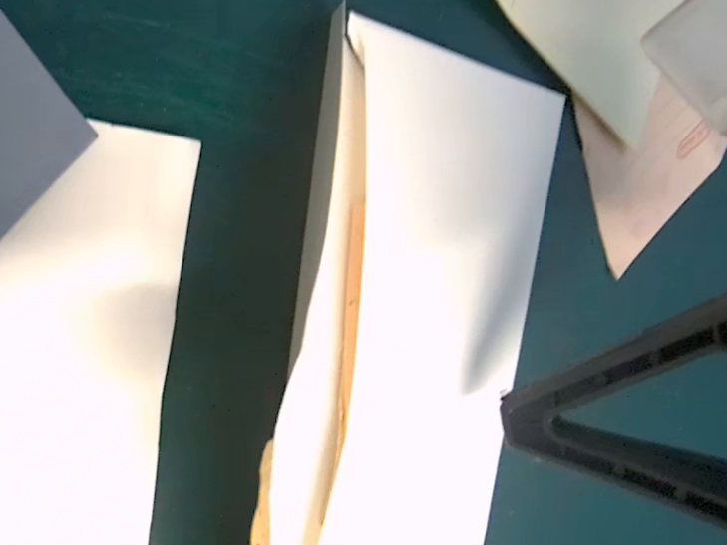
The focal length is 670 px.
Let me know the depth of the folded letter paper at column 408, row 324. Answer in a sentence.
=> The folded letter paper at column 408, row 324 appears at a camera distance of 23.2 cm.
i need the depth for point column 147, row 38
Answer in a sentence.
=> Point column 147, row 38 appears at a camera distance of 15.1 cm.
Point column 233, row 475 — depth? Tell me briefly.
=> Point column 233, row 475 sits 18.7 cm from the camera.
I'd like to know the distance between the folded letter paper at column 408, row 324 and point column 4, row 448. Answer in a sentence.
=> The 3D distance between the folded letter paper at column 408, row 324 and point column 4, row 448 comes to 13.5 cm.
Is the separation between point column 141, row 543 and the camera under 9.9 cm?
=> no
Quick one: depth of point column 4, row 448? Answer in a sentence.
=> Point column 4, row 448 has a depth from the camera of 13.5 cm.
